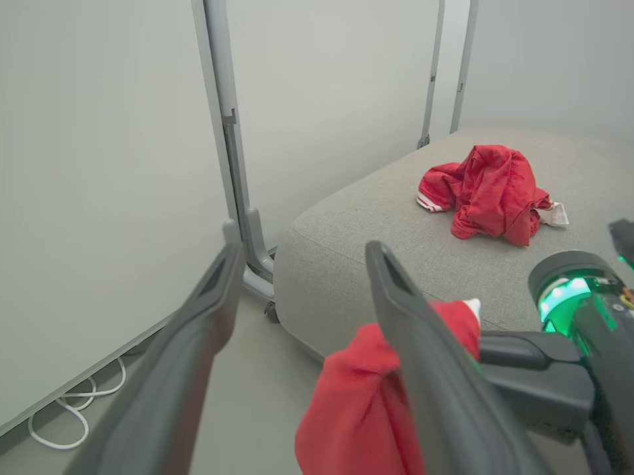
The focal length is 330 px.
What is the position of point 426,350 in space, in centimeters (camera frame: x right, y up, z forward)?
(2.2, -2.3, 6.5)

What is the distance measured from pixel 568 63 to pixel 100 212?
59.00 inches

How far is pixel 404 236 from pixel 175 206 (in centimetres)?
48.7

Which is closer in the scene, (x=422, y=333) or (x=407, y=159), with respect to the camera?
(x=422, y=333)

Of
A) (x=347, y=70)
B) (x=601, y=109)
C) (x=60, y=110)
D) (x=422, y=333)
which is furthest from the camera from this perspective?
(x=601, y=109)

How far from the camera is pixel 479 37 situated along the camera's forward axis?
124.8 cm

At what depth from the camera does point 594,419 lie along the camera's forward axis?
0.366 feet

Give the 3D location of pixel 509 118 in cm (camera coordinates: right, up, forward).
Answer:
(80.1, 49.5, 131.2)

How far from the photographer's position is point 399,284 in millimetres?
84

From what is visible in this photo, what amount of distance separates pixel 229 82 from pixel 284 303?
19.61 inches

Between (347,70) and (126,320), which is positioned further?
(347,70)

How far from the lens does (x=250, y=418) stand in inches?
25.16

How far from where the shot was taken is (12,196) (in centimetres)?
47.0

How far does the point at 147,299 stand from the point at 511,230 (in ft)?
2.34

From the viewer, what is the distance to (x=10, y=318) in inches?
20.31

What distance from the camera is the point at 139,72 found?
0.56 metres

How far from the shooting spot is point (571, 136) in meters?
0.93

